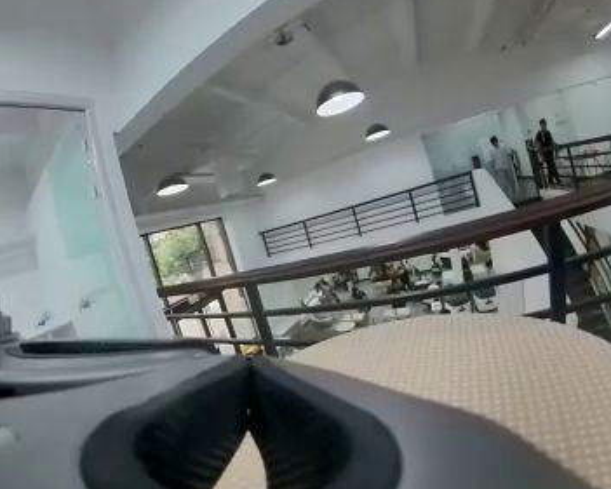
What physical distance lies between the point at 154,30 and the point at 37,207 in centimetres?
144.7

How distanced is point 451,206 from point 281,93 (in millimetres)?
5384

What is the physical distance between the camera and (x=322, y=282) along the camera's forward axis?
893.6cm

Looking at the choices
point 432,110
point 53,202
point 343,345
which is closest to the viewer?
point 343,345

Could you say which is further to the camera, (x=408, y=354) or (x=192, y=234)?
(x=192, y=234)

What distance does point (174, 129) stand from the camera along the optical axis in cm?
460.5

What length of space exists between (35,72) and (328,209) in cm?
756.1

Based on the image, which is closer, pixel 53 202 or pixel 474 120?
pixel 53 202

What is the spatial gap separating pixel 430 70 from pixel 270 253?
720.8 cm

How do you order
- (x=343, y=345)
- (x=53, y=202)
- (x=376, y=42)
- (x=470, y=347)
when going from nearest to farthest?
(x=470, y=347) < (x=343, y=345) < (x=53, y=202) < (x=376, y=42)

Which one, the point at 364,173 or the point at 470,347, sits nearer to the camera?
the point at 470,347

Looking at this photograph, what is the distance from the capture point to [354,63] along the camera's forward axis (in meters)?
4.908

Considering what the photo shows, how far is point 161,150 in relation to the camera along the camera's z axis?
4.667m

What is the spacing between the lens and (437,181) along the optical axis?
22.577ft

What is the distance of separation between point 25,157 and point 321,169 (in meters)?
7.531

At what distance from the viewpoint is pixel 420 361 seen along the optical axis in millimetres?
685

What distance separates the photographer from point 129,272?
1.527m

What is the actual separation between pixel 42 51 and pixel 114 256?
5.423 feet

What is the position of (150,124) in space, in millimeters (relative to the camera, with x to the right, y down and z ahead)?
(-1167, -930, 1654)

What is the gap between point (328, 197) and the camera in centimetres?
802.0

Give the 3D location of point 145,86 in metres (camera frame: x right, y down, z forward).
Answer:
(-1.050, -1.083, 1.369)

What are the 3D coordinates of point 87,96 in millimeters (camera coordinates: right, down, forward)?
(-1556, -1091, 1322)

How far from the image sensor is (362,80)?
5.735m
